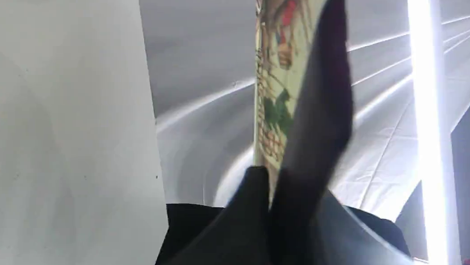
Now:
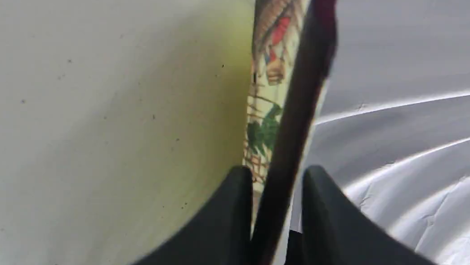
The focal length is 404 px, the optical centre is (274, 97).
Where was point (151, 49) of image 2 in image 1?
out of view
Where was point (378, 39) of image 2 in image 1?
[239, 20]
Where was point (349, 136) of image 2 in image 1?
[232, 110]
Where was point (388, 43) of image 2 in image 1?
[248, 23]
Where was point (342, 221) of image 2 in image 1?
on the gripper
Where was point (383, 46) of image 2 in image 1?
[245, 26]
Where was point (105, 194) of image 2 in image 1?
out of view
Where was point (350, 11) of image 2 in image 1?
out of view
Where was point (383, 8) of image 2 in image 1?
out of view
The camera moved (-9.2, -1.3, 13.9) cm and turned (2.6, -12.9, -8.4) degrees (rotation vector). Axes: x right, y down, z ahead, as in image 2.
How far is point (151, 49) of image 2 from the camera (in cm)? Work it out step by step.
Same point in image 1: out of view, so can't triangulate
Depth by eye ≈ 17.8 cm
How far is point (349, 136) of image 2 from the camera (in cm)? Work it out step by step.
Same point in image 1: (232, 110)
Lens distortion: small
Without the rotation = (232, 110) rotated by (-2.6, 12.9, 8.4) degrees = (320, 129)
Disparity in x = 320 - 349 = -29 px
Pixels from centre = 320 - 274 = 46 px
Depth = (focal length * move right - pixels from centre * move ahead) / disparity = (404 * (-9.2) - 46 * 13.9) / (-29) = (-3716.8 - 639.4) / (-29) = -4356.2 / (-29) = 150.2 cm
